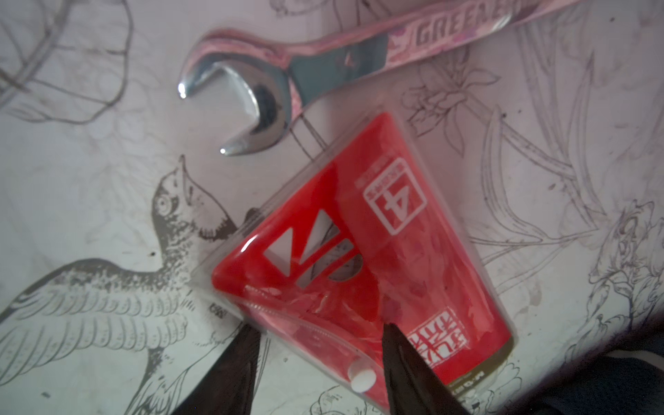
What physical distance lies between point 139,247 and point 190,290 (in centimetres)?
2.1

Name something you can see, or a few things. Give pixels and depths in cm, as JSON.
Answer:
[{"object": "chrome wrench", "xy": [258, 93], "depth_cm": 6.5}, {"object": "red packet", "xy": [359, 251], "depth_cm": 8.6}]

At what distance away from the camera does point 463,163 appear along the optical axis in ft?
0.304

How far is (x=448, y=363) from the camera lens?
0.117m

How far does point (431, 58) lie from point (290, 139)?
5.3 centimetres

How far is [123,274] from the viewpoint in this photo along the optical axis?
0.248 ft

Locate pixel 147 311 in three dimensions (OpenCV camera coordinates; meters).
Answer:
(-0.060, 0.036, 0.082)

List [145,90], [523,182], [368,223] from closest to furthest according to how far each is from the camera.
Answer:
1. [145,90]
2. [368,223]
3. [523,182]

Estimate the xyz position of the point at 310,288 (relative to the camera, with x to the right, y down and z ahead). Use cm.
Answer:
(-0.3, 3.0, 8.7)

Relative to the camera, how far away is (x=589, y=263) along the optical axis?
13.9 centimetres

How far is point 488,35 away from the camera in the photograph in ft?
0.242

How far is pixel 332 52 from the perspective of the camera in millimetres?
67

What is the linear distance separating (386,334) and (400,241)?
1.28 inches

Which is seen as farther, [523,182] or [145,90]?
[523,182]

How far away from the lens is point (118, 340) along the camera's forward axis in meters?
0.083

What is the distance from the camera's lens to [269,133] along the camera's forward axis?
0.068 meters

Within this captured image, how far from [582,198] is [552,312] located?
2.96 inches

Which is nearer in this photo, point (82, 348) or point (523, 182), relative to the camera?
point (82, 348)
